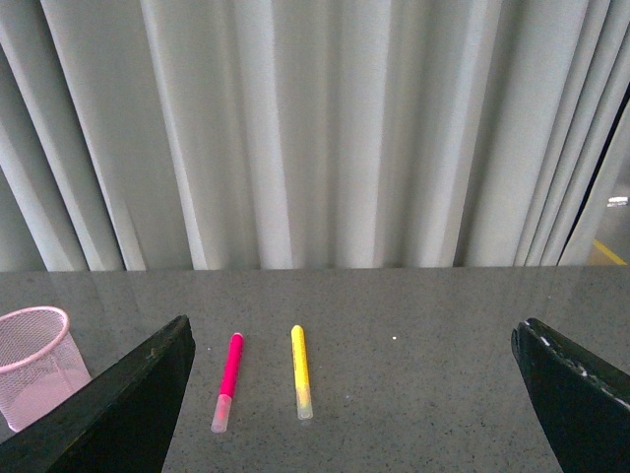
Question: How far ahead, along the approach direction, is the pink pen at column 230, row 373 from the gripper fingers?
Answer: 23.4 cm

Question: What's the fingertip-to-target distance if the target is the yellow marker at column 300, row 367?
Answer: 38.1 cm

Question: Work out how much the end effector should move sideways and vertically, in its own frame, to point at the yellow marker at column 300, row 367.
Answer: 2.6 cm left and 28.8 cm down

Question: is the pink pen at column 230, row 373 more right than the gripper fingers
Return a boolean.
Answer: false

